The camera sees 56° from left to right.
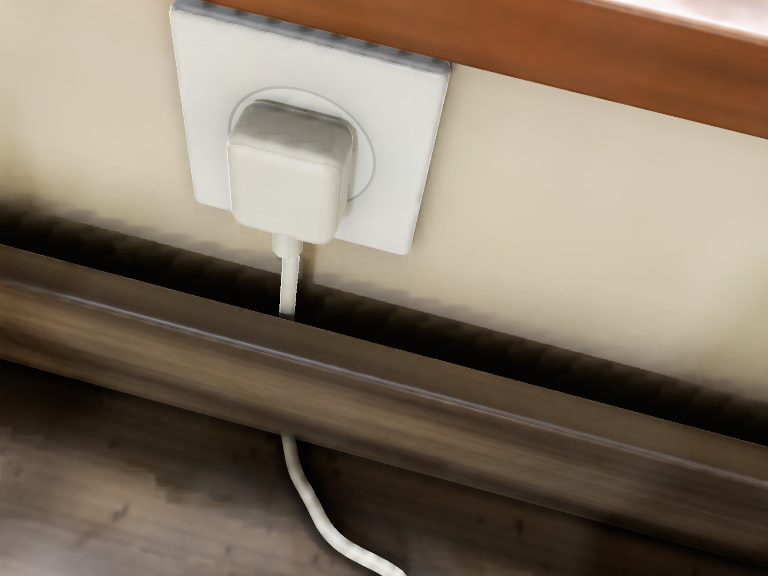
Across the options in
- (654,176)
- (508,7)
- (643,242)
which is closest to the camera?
(508,7)

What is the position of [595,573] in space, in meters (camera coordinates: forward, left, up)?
(0.307, -0.090, -0.122)

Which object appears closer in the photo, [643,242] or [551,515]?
[643,242]

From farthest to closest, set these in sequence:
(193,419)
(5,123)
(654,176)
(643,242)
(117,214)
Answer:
(193,419) > (117,214) > (5,123) > (643,242) > (654,176)

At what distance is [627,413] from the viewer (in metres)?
0.27

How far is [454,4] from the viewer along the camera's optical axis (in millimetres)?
163

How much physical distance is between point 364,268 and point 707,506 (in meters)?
0.17

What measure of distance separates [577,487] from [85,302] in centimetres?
21.0

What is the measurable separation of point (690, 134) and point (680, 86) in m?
0.05

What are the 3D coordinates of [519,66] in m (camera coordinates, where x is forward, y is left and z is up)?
(0.172, -0.032, 0.053)

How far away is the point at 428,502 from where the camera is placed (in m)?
0.32

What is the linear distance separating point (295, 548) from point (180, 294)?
0.12 meters

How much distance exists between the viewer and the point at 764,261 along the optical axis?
0.24 m

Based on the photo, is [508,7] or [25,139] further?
[25,139]

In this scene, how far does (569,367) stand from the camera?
1.039 feet

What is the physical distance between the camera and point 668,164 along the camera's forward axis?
221mm

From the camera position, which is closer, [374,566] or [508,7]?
[508,7]

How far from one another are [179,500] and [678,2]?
0.854 ft

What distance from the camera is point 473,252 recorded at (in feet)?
0.89

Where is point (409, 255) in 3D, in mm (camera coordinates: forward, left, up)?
(282, -10, 13)

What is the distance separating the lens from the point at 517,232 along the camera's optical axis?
0.26 m

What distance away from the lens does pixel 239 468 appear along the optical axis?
1.038 feet

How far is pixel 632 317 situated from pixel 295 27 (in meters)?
0.17
